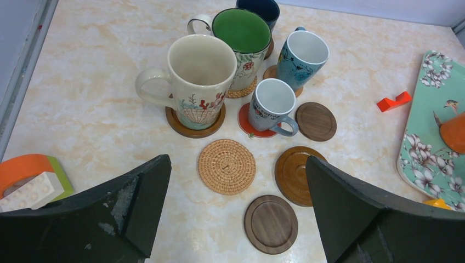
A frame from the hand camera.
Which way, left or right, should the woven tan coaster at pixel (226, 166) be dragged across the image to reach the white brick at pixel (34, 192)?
left
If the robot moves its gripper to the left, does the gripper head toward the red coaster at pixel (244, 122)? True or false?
False.
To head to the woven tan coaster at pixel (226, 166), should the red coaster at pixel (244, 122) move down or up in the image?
down
